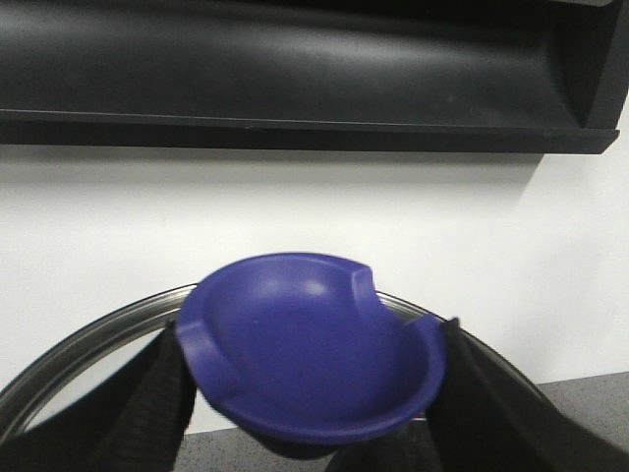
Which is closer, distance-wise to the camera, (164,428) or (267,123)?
(164,428)

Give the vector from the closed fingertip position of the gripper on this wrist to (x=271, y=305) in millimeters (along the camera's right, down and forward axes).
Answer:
(-11, -10, 10)

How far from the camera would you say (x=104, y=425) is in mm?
69

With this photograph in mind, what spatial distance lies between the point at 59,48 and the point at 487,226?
1.335 ft

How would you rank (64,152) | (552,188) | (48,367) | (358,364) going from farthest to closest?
(552,188)
(64,152)
(48,367)
(358,364)

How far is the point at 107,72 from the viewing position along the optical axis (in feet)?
1.066

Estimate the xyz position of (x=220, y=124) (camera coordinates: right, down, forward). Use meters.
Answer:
(-0.064, -0.062, 0.327)

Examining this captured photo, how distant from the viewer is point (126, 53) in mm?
330

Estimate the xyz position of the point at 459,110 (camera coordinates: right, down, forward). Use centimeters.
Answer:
(11.5, -8.5, 38.9)

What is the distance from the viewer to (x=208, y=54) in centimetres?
34.3

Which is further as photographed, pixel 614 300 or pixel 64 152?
pixel 614 300

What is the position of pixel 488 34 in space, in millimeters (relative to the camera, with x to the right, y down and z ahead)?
(143, -150, 403)

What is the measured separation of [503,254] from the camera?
20.28 inches

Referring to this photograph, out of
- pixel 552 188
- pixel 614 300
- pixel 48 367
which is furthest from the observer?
pixel 614 300

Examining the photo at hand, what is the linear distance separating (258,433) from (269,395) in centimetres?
1.3

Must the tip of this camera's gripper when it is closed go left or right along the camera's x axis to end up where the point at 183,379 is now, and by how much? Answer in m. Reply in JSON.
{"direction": "left", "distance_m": 0.027}

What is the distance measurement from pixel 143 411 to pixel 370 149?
311mm

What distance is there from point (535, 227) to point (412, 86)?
0.235 m

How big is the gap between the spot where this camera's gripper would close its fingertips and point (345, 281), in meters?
0.024

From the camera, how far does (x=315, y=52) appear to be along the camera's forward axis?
36.4 cm

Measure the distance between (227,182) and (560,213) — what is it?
0.353 m

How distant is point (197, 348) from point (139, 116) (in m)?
0.249

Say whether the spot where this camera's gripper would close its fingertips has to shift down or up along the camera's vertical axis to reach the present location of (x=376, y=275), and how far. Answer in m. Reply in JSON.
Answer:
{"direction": "down", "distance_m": 0.026}

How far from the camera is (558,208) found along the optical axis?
51.6cm

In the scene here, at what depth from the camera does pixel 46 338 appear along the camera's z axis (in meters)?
0.414

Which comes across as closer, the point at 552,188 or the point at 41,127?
the point at 41,127

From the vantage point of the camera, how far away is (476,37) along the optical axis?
1.315ft
